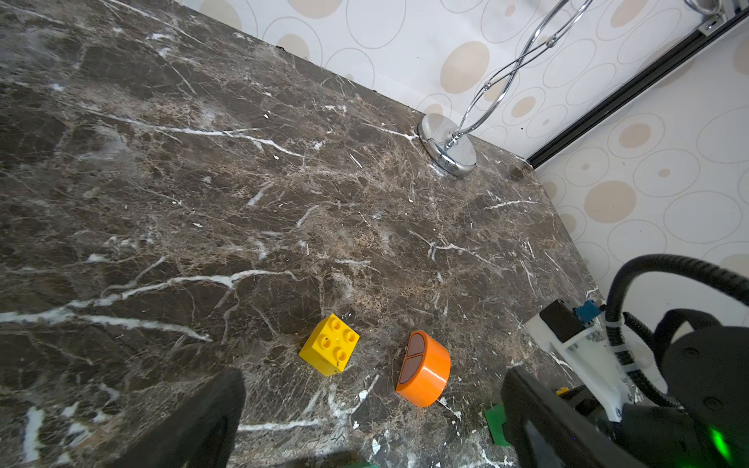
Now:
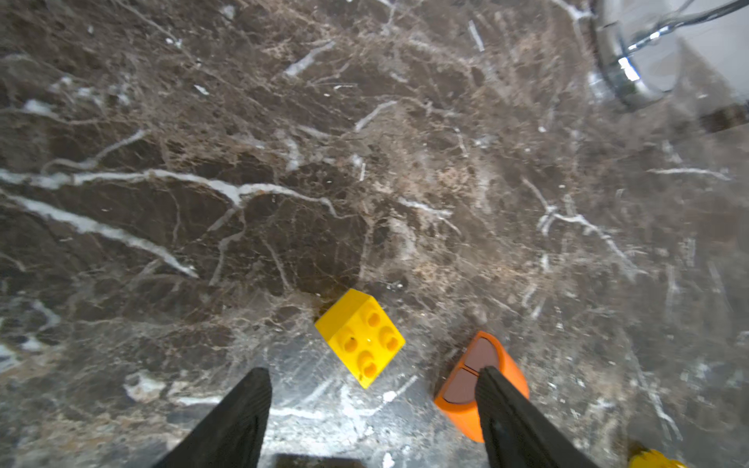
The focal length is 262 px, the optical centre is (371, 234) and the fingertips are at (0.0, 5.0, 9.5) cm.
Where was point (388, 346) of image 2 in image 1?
[350, 340]
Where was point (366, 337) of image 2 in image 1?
[335, 337]
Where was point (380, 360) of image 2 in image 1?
[347, 350]
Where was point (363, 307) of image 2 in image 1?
[329, 321]
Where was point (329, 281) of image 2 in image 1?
[302, 323]
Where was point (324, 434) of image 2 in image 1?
[323, 435]
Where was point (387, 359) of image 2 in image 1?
[351, 348]
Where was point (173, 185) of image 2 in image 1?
[187, 285]
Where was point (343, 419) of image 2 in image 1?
[335, 420]
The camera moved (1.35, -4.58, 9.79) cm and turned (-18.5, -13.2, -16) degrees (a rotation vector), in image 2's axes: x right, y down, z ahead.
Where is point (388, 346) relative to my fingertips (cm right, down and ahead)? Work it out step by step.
Same point in image 1: (350, 340)
Lens distortion: small
Corrected for the turn = (350, 340) rotated by (18.5, 13.2, 16) degrees = (395, 250)
Disparity in y = 250 − 346 = -96 px
Pixels from centre = 250 − 234 = 16 px
Depth = (focal length × move down − pixels from centre × move ahead) / disparity = (262 × (-4.58) − 16 × 9.79) / (-96) = (-1199.96 − 156.64) / (-96) = -1356.6 / (-96) = 14.1 cm
Right of the camera ≈ 0.9 cm
Down from the camera ≈ 5.7 cm
Offset = (right, down, depth) − fingertips = (0.9, 5.7, 14.1) − (0.0, 5.0, 9.5) = (0.9, 0.7, 4.6) cm
Would closing now pinch that exact spot? no
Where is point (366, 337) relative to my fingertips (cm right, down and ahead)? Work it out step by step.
Same point in image 1: (335, 337)
Lens distortion: small
Corrected for the turn = (335, 337) rotated by (18.5, 13.2, 16) degrees = (382, 243)
Disparity in y = 243 − 337 = -94 px
Pixels from centre = 243 − 234 = 9 px
Depth = (focal length × move down − pixels from centre × move ahead) / disparity = (262 × (-4.58) − 9 × 9.79) / (-94) = (-1199.96 − 88.11) / (-94) = -1288.07 / (-94) = 13.7 cm
Right of the camera ≈ -0.2 cm
Down from the camera ≈ 5.0 cm
Offset = (right, down, depth) − fingertips = (-0.2, 5.0, 13.7) − (0.0, 5.0, 9.5) = (-0.2, 0.0, 4.2) cm
Would closing now pinch that exact spot? no
